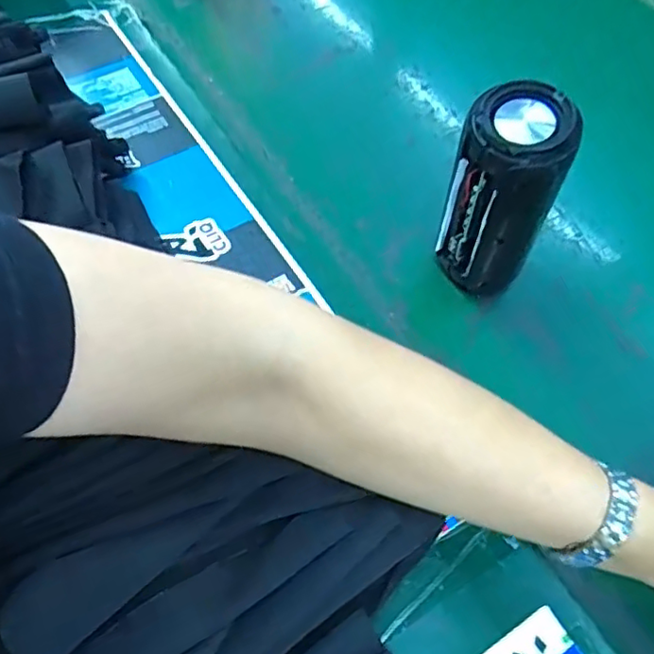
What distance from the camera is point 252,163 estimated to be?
49.6cm

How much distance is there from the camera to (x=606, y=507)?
0.278m

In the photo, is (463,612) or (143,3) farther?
(143,3)

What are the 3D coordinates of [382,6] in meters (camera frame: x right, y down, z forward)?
(0.071, -0.410, 0.764)

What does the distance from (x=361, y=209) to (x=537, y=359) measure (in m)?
0.174

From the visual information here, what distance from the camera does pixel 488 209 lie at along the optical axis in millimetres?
351

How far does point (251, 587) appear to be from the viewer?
278 mm

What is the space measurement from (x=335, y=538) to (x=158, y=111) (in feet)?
1.255

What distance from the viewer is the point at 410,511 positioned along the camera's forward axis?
300 mm

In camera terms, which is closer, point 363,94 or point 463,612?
point 463,612

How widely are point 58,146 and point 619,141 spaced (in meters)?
0.831

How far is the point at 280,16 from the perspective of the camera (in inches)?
23.10

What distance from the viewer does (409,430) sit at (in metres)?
0.252

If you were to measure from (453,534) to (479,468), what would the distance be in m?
0.097

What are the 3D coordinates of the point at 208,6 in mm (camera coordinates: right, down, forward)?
(-121, -327, 609)

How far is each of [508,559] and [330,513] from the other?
116mm

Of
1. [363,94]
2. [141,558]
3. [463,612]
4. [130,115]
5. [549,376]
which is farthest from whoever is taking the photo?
[363,94]

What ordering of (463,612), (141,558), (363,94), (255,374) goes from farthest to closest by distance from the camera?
(363,94)
(463,612)
(141,558)
(255,374)

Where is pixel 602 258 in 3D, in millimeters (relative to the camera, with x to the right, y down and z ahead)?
(212, -53, 460)

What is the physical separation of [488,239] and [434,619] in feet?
0.725

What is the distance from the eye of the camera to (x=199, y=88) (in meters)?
0.540

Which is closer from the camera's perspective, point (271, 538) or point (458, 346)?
point (271, 538)

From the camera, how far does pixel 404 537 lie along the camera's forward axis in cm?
29.9
